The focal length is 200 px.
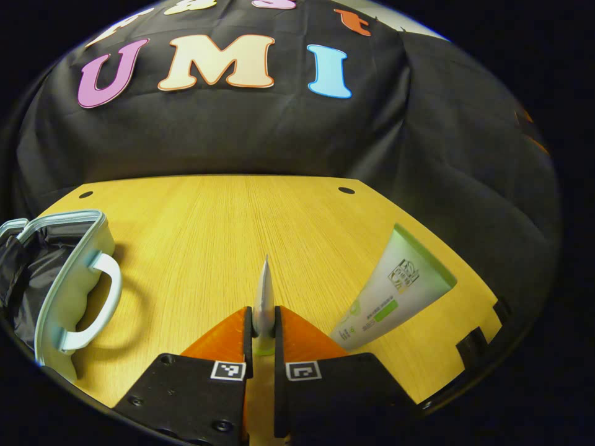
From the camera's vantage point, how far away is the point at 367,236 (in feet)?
1.21

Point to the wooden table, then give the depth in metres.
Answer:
[217,229], 0.322 metres

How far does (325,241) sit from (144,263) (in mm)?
292

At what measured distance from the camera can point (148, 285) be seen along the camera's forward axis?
185 millimetres

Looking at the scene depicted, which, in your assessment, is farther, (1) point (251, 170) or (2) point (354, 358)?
(1) point (251, 170)

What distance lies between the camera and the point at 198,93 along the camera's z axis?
398 mm

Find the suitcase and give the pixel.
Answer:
(56,291)

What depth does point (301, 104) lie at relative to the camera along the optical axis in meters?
0.52

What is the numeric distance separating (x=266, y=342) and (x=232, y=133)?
0.59 metres

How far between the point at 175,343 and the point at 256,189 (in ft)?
1.46

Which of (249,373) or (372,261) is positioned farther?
(372,261)

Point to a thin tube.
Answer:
[264, 291]

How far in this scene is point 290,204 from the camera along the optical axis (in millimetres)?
452

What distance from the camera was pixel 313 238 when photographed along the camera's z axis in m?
0.34

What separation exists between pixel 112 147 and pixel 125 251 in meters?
0.50

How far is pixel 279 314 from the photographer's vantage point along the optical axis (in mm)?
123

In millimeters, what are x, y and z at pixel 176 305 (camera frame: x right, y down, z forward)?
(-132, 107, 175)

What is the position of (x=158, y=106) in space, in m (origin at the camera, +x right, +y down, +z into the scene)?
(-0.385, -0.397, 0.375)

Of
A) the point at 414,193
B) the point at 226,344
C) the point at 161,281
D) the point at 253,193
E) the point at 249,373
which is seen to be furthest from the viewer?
the point at 414,193

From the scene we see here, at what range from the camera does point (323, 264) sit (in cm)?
28.2
